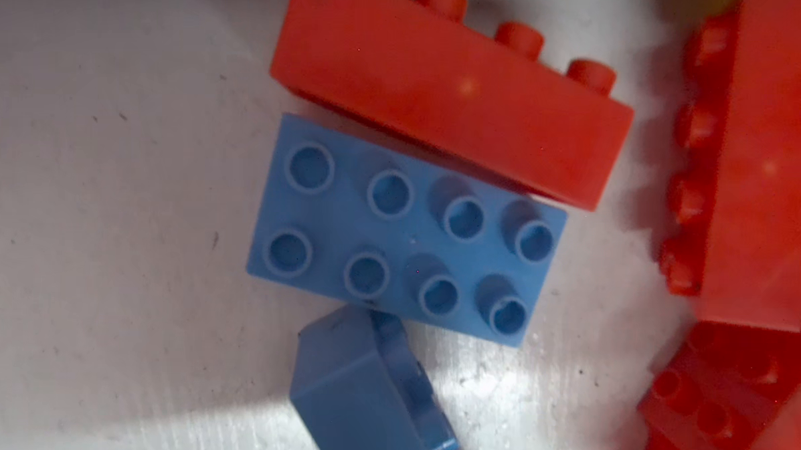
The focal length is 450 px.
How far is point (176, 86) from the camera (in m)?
0.100
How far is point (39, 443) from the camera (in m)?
0.114
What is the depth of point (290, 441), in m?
0.123
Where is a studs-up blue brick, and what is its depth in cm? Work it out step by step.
Position in the image: (386, 233)
Endpoints: (264, 192), (542, 284)
Size in pixels = √((542 - 264)² + (284 - 192)²) = 293 px
Physical size ≈ 6.3 cm
Depth = focal length · physical size / size in pixels = 450 · 6.3 / 293 = 9.7 cm
